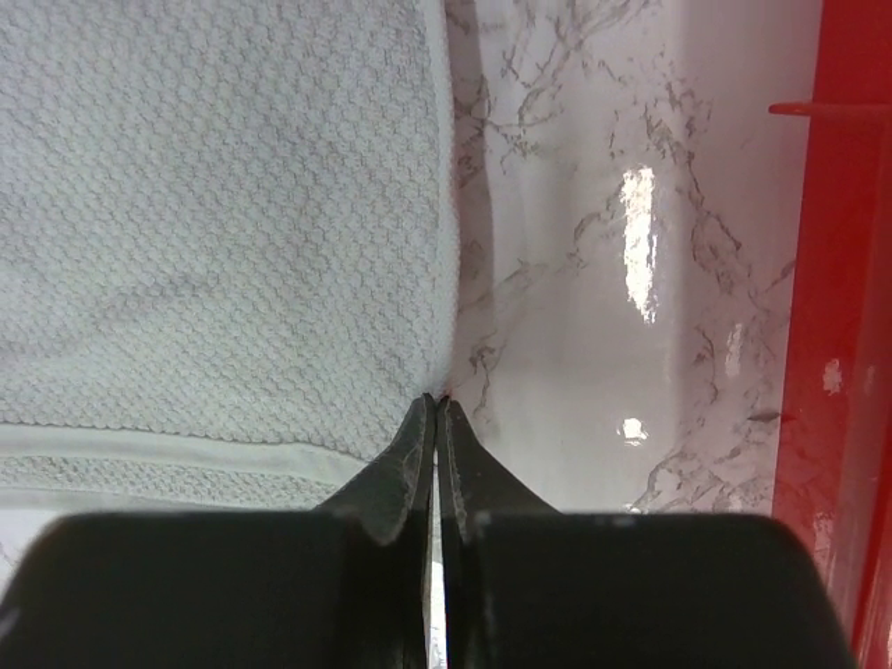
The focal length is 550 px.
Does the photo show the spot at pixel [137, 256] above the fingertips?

yes

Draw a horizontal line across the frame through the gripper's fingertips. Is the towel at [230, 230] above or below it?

above

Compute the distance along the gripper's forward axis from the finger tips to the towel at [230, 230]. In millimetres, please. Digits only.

40

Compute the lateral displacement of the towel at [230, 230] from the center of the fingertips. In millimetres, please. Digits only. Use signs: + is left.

+57

